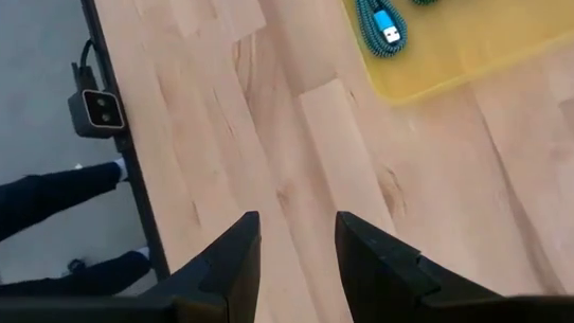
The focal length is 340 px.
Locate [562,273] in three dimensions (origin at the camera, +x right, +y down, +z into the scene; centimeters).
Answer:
(20.3, 8.3, 26.0)

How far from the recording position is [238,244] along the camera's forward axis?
80 millimetres

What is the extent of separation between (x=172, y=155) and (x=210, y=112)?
6.6cm

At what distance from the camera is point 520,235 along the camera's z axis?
27.0 centimetres

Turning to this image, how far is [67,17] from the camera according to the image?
153.1 cm

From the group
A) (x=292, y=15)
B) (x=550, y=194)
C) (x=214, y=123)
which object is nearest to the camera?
(x=550, y=194)

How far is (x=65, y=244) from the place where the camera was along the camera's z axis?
151.4 cm

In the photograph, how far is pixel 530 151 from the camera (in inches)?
10.58

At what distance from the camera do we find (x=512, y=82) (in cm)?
27.3

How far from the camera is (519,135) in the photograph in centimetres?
27.1

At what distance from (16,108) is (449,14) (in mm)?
2036

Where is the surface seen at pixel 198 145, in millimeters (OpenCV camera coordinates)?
(-95, -17, 363)

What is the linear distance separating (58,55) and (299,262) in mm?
1752

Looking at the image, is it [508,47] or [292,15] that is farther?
[292,15]

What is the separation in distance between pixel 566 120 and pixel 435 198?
0.106m

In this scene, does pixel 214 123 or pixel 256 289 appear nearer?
pixel 256 289

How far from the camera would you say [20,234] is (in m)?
1.618

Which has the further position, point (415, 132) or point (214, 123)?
point (214, 123)

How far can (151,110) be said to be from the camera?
38.4 centimetres

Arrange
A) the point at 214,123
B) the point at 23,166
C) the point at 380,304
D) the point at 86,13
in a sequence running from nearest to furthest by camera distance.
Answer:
the point at 380,304 → the point at 214,123 → the point at 86,13 → the point at 23,166

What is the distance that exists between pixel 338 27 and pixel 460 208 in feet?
0.618

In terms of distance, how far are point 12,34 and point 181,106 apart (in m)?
1.930

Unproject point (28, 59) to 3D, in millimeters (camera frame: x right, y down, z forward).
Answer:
(-1289, -507, 1634)
